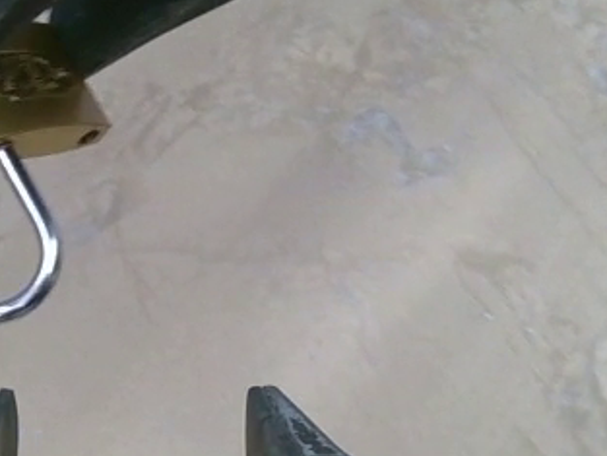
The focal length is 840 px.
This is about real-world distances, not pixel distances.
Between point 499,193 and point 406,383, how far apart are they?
0.113m

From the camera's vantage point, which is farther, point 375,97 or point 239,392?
point 375,97

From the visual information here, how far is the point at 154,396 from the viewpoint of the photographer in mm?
360

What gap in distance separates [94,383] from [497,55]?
0.916 feet

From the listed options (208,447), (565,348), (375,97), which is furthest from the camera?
(375,97)

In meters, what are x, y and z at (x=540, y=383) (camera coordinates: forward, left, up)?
(0.372, -0.099, -0.067)

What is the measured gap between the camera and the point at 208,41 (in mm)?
479

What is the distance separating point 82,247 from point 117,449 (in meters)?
0.106

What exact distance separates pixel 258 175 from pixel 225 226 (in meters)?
0.035

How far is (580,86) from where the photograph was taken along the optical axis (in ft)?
1.529

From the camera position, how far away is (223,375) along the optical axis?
1.205 feet

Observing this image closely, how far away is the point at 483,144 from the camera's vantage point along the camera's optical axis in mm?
443

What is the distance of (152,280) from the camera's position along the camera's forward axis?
0.392 metres

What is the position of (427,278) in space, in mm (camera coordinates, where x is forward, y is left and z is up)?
(399, -55, -24)

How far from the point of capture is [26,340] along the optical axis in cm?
37.1

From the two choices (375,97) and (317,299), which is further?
(375,97)

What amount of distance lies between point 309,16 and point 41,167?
17.8 centimetres

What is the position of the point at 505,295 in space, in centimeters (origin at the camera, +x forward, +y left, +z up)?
(39.5, -8.9, -3.1)

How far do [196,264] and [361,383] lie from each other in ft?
0.314

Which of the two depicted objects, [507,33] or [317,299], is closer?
[317,299]

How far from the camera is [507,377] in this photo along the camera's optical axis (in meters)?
0.373

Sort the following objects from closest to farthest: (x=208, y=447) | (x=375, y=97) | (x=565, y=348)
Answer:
1. (x=208, y=447)
2. (x=565, y=348)
3. (x=375, y=97)

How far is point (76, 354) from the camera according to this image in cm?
36.9
